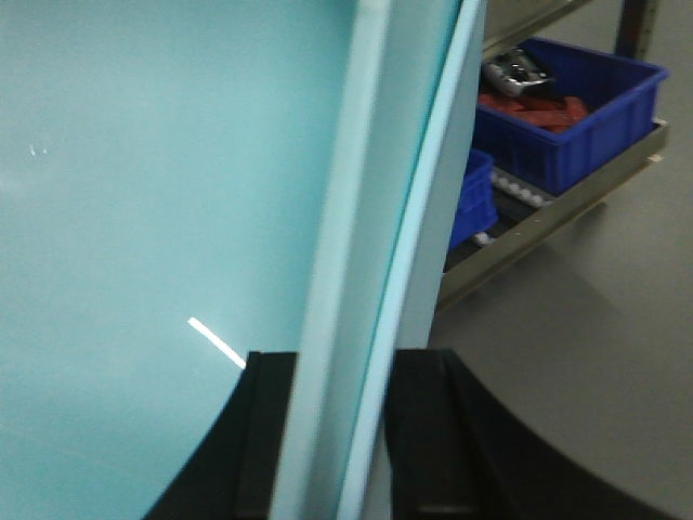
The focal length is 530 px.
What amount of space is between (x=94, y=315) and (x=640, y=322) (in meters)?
1.096

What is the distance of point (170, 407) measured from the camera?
0.723ft

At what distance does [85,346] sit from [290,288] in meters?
0.088

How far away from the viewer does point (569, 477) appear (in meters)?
0.072

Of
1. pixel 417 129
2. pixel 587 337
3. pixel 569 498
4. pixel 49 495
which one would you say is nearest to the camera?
pixel 569 498

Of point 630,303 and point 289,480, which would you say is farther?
point 630,303

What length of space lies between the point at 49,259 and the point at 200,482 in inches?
7.03

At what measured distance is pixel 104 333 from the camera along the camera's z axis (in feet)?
0.732

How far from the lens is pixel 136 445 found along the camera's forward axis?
0.218 meters

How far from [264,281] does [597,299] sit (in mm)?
1070

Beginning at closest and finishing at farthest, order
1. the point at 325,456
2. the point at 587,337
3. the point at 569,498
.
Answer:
1. the point at 569,498
2. the point at 325,456
3. the point at 587,337

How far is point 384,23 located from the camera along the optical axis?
87 millimetres

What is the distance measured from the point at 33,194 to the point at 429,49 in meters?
0.179

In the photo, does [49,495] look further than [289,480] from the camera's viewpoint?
Yes

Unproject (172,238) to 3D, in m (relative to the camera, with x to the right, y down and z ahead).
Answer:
(-0.071, -0.001, 0.221)

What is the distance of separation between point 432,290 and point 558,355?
3.109 feet

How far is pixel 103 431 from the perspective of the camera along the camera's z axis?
0.218 meters

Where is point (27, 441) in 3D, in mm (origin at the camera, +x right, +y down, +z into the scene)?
(-128, 81, 219)

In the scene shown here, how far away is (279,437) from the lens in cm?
8.6

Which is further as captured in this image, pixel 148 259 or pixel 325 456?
pixel 148 259

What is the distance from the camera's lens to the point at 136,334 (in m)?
0.222

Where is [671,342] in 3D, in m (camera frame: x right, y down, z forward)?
(0.635, 0.195, 1.050)

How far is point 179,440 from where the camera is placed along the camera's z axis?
0.720 ft
